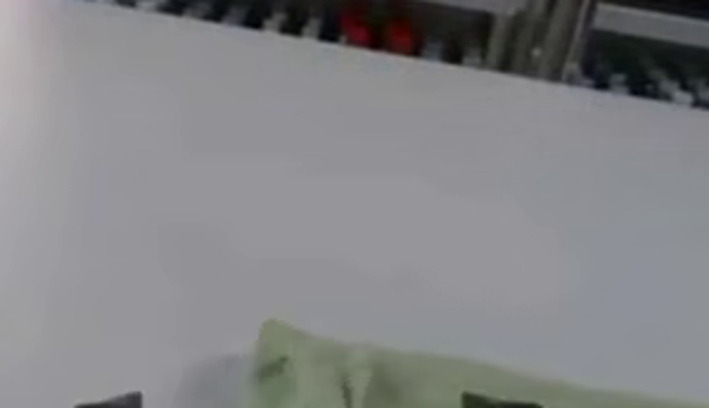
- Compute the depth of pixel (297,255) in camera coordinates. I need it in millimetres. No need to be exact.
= 358
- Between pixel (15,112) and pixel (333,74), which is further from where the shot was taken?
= pixel (333,74)
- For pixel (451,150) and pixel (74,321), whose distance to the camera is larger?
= pixel (451,150)
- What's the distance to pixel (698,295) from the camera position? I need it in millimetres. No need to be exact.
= 396
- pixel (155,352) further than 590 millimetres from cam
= No
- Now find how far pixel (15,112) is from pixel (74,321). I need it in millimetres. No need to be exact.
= 190
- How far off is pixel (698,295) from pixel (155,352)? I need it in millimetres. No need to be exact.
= 263
